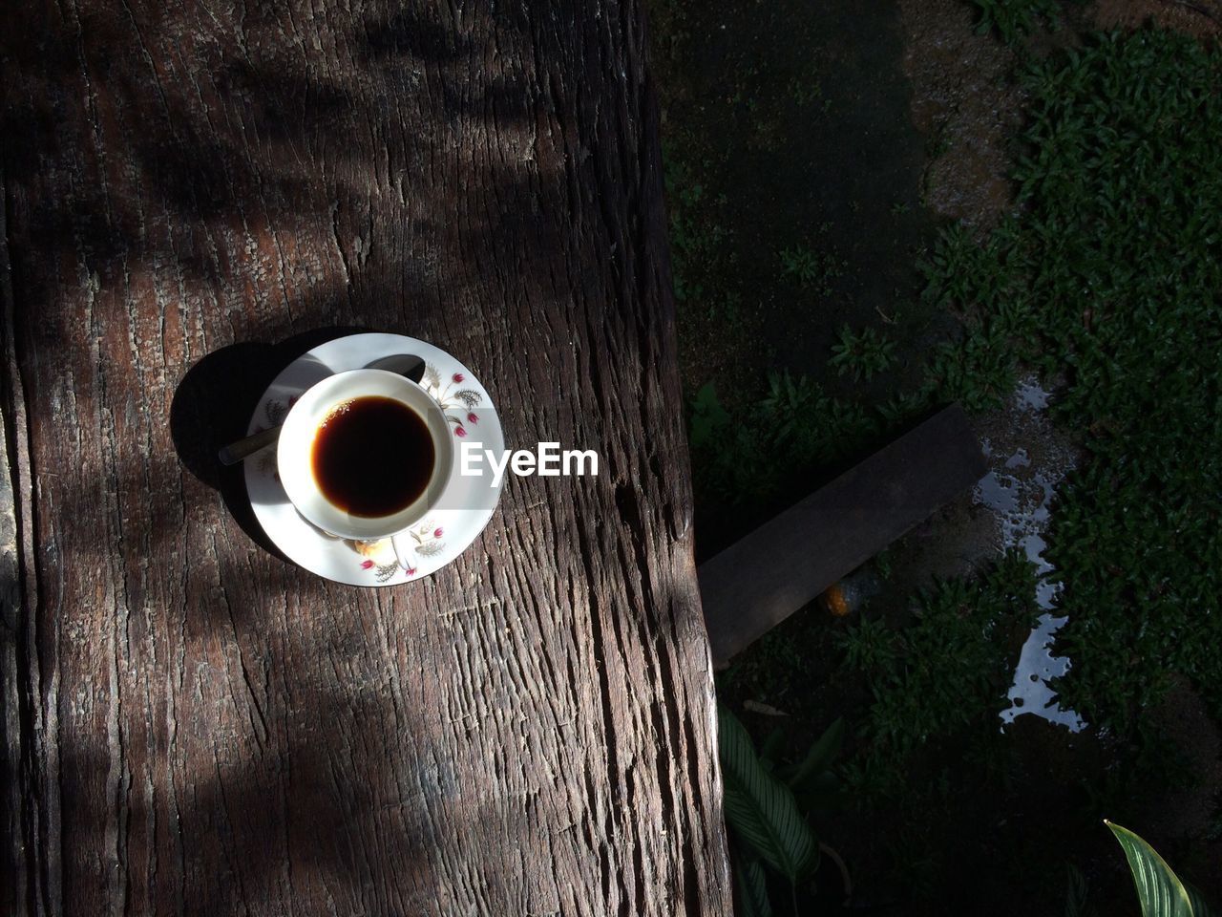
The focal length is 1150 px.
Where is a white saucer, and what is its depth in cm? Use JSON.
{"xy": [427, 532], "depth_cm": 68.1}
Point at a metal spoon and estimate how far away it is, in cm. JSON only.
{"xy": [274, 432], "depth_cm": 65.3}
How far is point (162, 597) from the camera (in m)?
0.660
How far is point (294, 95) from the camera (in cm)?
67.8
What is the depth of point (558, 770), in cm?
69.7
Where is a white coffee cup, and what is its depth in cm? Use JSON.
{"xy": [309, 431], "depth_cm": 66.0}
